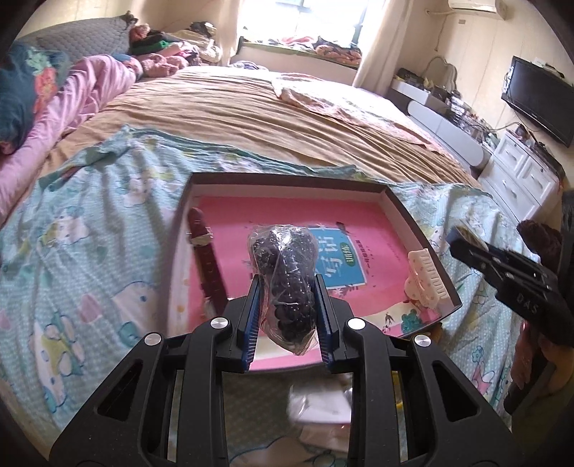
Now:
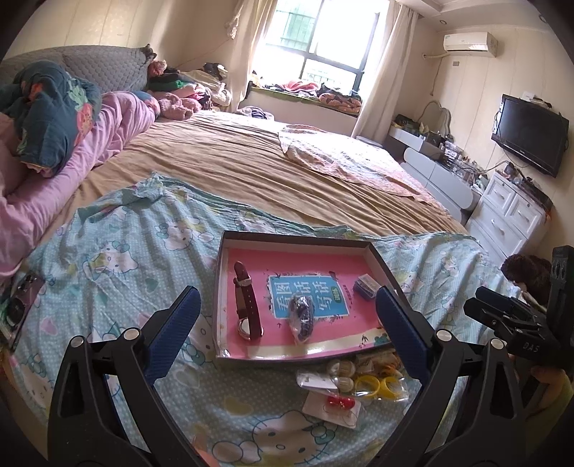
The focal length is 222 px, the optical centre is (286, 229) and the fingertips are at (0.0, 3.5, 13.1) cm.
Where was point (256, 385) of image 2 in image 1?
[230, 400]
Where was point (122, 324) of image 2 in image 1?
[64, 311]
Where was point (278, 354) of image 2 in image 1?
[262, 351]
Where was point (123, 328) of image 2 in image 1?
[64, 316]
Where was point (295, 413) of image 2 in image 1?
[289, 441]
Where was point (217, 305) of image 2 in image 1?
[172, 277]
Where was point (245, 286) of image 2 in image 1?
[203, 246]
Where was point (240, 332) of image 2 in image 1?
[205, 317]
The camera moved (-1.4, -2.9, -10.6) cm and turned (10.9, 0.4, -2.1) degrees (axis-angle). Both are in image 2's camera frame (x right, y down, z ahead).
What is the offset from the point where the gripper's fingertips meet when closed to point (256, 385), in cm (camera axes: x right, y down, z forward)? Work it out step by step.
Match in image 1: (230, 400)
Lens distortion: large, but it mostly cancels out here
Without the rotation = (230, 400) rotated by (-10.9, -0.4, 2.1) degrees = (209, 478)
Disparity in y = 478 - 385 = 93 px
Pixels from centre = 478 - 229 = 249 px
Depth = (focal length * move down - pixels from centre * move ahead) / disparity = (222 * (-2.9) - 249 * (-10.6)) / 93 = (-643.8 - (-2639.4)) / 93 = 1995.6 / 93 = 21.5 cm
Right of the camera ~ -3.6 cm
Down from the camera ~ 18.7 cm
From the fingertips = (right, down, depth) - fingertips = (-3.6, 18.7, 21.5) - (0.0, 3.5, 13.1) = (-3.6, 15.2, 8.4) cm
Is that point where the fingertips would close? no
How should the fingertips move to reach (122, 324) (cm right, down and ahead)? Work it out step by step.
Match in image 1: (64, 311)
Lens distortion: too large to triangulate
Estimated depth ~ 21.1 cm
Right of the camera ~ -21.6 cm
Down from the camera ~ 12.6 cm
From the fingertips = (right, down, depth) - fingertips = (-21.6, 12.6, 21.1) - (0.0, 3.5, 13.1) = (-21.6, 9.1, 8.0) cm
Is that point where the fingertips would close? no
